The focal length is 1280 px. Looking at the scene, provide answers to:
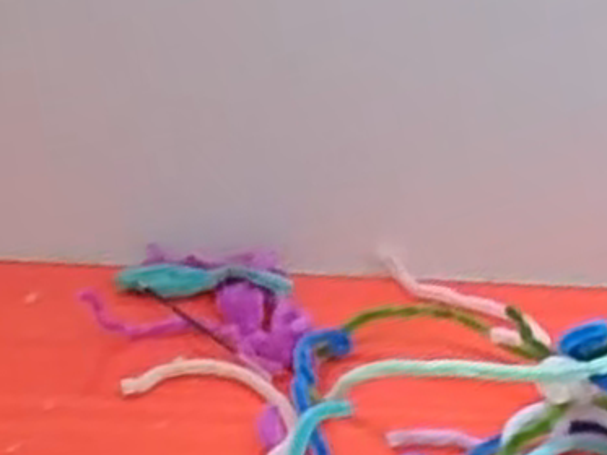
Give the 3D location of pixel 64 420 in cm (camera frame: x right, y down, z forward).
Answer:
(-11.0, 8.8, 58.1)

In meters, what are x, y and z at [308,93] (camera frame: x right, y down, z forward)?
(0.002, -0.075, 0.722)

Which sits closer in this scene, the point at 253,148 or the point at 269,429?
the point at 269,429

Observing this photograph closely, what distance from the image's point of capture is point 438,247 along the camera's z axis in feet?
2.373

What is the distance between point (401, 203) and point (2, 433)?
0.263 meters

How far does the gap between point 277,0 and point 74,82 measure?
0.121 metres

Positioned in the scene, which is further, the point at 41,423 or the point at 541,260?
the point at 541,260

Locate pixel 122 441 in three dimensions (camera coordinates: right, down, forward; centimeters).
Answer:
(-8.1, 9.7, 57.3)

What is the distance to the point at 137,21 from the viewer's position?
2.330ft

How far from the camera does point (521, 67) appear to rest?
69.7cm

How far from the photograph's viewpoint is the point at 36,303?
0.661 meters

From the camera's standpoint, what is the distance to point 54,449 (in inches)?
22.27

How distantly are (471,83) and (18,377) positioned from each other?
0.948ft

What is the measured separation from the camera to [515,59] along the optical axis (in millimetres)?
695

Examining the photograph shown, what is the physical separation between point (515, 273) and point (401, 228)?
6.8cm

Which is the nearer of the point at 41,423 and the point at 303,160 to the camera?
the point at 41,423

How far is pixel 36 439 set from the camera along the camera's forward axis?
56.9 centimetres

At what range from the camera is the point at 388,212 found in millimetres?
717

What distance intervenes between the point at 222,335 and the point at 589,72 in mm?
239

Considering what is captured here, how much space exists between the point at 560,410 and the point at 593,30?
8.76 inches

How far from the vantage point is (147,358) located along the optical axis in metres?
0.625
